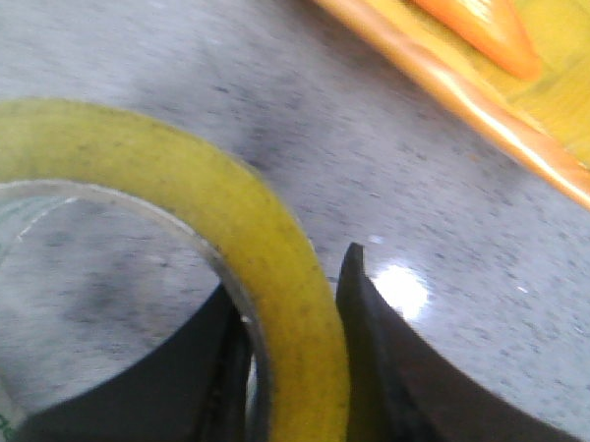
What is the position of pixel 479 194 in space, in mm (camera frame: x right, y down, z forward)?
(84, -12, 219)

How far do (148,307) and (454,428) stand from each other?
0.587 ft

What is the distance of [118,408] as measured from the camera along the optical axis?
0.065 metres

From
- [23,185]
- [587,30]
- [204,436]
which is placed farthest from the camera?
[587,30]

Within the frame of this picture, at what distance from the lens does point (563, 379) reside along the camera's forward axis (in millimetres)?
215

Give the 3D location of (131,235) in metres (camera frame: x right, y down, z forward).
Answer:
(-0.074, 0.006, 0.221)

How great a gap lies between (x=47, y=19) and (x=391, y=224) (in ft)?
0.617

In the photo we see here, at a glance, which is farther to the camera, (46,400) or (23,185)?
(46,400)

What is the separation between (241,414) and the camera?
0.096 metres

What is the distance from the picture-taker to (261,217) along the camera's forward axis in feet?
0.307

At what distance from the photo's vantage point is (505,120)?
15.4cm

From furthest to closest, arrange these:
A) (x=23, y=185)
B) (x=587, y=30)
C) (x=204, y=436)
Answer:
(x=587, y=30) > (x=23, y=185) > (x=204, y=436)

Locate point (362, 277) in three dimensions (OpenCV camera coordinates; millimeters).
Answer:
(16, 14, 118)

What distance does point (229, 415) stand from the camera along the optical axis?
0.084m

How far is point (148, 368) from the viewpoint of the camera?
77 mm

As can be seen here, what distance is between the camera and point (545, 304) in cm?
21.6

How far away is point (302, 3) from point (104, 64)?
0.097 metres

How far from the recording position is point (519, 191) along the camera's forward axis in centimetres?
21.9

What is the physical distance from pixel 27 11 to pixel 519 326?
0.270 m

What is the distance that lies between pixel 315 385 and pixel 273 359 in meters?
0.010

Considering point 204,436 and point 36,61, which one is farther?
point 36,61
